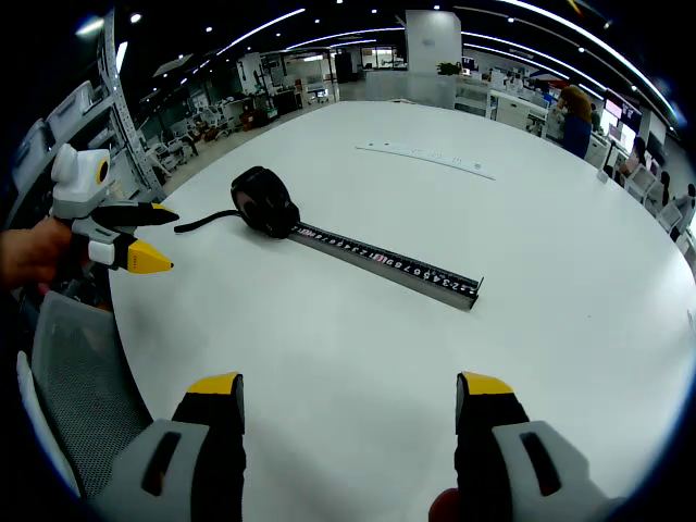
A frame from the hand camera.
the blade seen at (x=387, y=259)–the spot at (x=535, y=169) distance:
480 millimeters
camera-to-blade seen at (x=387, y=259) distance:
231 millimeters
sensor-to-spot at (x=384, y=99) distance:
899 millimeters
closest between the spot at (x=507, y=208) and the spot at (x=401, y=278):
the spot at (x=401, y=278)
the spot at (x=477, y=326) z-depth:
185 millimeters
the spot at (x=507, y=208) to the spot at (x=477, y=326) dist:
217 millimeters
